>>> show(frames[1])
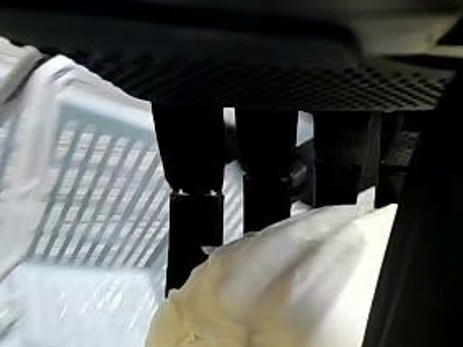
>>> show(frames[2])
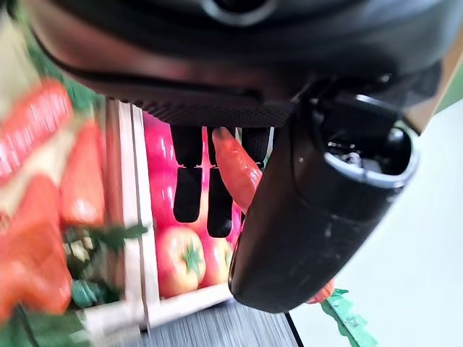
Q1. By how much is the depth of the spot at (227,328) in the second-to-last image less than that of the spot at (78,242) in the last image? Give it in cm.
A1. 6.9

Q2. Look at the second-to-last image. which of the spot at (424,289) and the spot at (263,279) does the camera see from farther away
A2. spot at (263,279)

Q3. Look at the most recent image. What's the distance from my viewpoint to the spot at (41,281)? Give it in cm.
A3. 13.5

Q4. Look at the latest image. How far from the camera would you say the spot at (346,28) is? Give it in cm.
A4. 4.2

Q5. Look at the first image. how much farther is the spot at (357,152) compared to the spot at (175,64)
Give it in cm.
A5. 6.3

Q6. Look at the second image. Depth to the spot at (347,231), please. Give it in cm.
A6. 5.7

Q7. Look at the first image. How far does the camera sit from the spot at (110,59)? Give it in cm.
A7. 7.6

